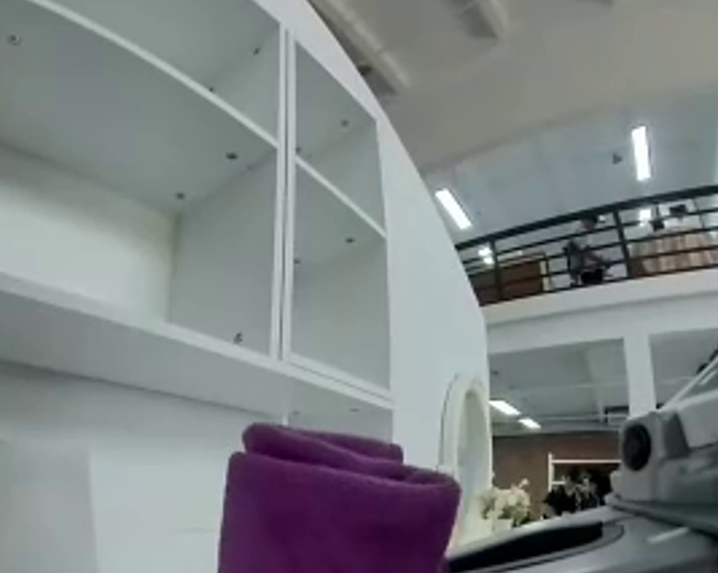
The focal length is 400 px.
Work out whether the surface at (x=189, y=477) or the surface at (x=122, y=356) is the more distant one. Answer: The surface at (x=189, y=477) is farther.
Give the depth of the surface at (x=474, y=568) relative to the camera. Answer: That's 13.6 centimetres.
what is distance of the surface at (x=485, y=138) to the camera Answer: Close to 493.1 centimetres.
Find which of the surface at (x=393, y=525) and the surface at (x=428, y=151) lies farther from the camera. Answer: The surface at (x=428, y=151) is farther.
How far are the surface at (x=428, y=151) and the surface at (x=103, y=431) from each other? Answer: Just about 523.7 centimetres.
distance from camera to the surface at (x=103, y=431)? Answer: Estimated at 46.5 centimetres.
